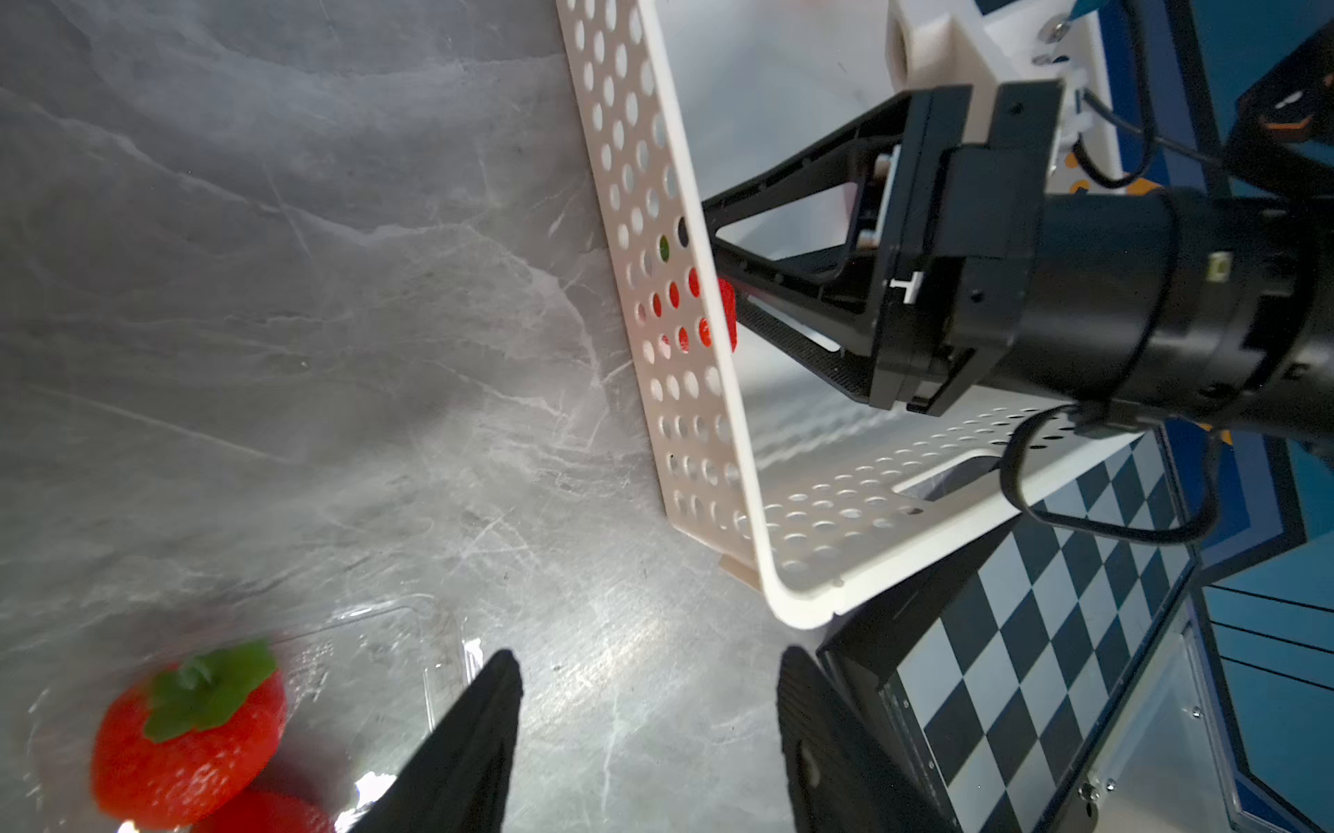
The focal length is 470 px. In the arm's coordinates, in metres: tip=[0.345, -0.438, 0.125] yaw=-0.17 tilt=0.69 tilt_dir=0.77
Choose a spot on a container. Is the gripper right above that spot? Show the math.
Container: at (406, 614)
Where the gripper would land: (543, 561)
Error right in the picture ≈ -0.049 m
Error up in the picture ≈ -0.014 m
Picture right, in the arm's axes = (cos(yaw), sin(yaw)) = (cos(-0.17), sin(-0.17)) = (0.986, -0.169)
Picture up, in the arm's axes = (-sin(yaw), cos(yaw)) = (0.169, 0.986)
Move = error right × picture right + error up × picture up = -0.049 × (0.986, -0.169) + (-0.014) × (0.169, 0.986) = (-0.051, -0.006) m
New position = tip + move = (0.345, -0.438) + (-0.051, -0.006) = (0.294, -0.444) m
Length of the move = √((-0.051)² + (-0.006)²) = 0.051 m
Lined up (within 0.02 m)? 0.051 ≥ 0.02, so no
